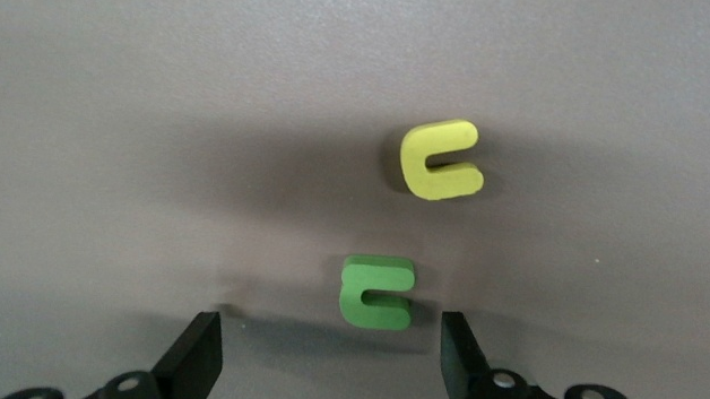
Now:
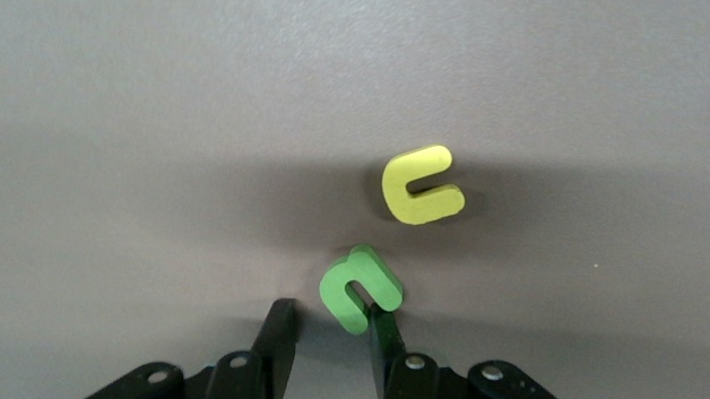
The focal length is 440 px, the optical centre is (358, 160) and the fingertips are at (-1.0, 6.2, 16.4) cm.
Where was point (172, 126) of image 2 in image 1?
[179, 60]
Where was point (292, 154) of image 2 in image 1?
[307, 109]
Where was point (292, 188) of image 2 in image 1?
[302, 147]
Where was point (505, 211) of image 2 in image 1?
[522, 196]
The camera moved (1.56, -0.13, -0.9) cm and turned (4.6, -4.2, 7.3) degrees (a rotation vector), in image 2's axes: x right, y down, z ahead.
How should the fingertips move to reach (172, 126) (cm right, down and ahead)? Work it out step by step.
Same point in image 1: (179, 60)
Lens distortion: small
With the camera's turn undone = (179, 60) rotated by (-4.6, 4.2, -7.3) degrees = (209, 119)
Shift in x = 209 - 172 = 37 px
Pixels from centre = 209 - 358 = -149 px
Depth = (focal length * move right - pixels from centre * move ahead) / shift = (440 * 1.56 - (-149) * (-0.9)) / 37 = (686.4 - 134.1) / 37 = 552.3 / 37 = 14.9 cm
Right of the camera = (x - centre x) * depth / focal length = (172 - 358) * 14.9 / 440 = -6.3 cm
Down from the camera = (y - centre y) * depth / focal length = (126 - 160) * 14.9 / 440 = -1.2 cm
Offset = (right, down, depth) - fingertips = (-6.3, -1.2, 14.9) - (-1.0, 6.2, 16.4) = (-5.3, -7.4, -1.5) cm
Is that point where the fingertips would close? no
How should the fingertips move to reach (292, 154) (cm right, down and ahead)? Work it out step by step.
Same point in image 1: (307, 109)
Lens distortion: small
With the camera's turn undone = (307, 109) rotated by (-4.6, 4.2, -7.3) degrees = (336, 149)
Shift in x = 336 - 292 = 44 px
Pixels from centre = 336 - 358 = -22 px
Depth = (focal length * move right - pixels from centre * move ahead) / shift = (440 * 1.56 - (-22) * (-0.9)) / 44 = (686.4 - 19.8) / 44 = 666.6 / 44 = 15.2 cm
Right of the camera = (x - centre x) * depth / focal length = (292 - 358) * 15.2 / 440 = -2.3 cm
Down from the camera = (y - centre y) * depth / focal length = (154 - 160) * 15.2 / 440 = -0.2 cm
Offset = (right, down, depth) - fingertips = (-2.3, -0.2, 15.2) - (-1.0, 6.2, 16.4) = (-1.3, -6.4, -1.2) cm
Is that point where the fingertips would close? no
